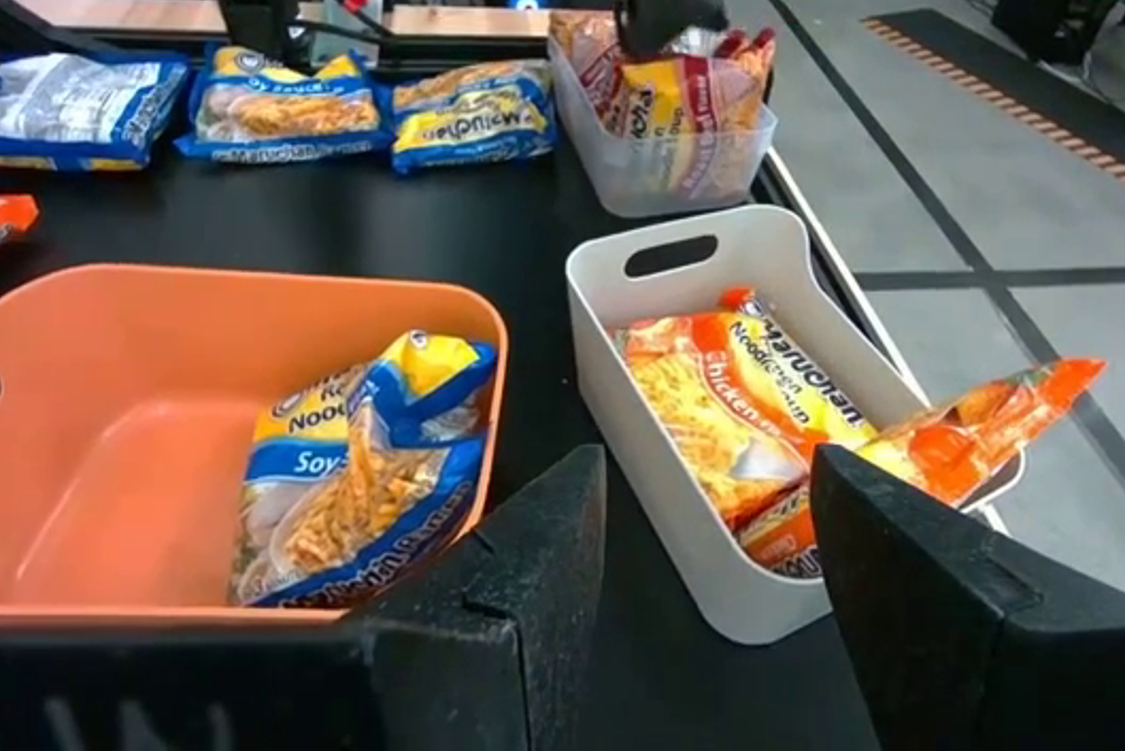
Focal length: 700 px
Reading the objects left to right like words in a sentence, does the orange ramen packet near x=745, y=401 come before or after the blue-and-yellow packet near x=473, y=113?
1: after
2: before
1
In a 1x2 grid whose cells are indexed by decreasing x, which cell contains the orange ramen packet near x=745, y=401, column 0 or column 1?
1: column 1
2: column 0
2
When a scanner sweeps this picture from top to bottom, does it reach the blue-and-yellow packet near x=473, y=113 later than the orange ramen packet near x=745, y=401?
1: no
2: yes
1
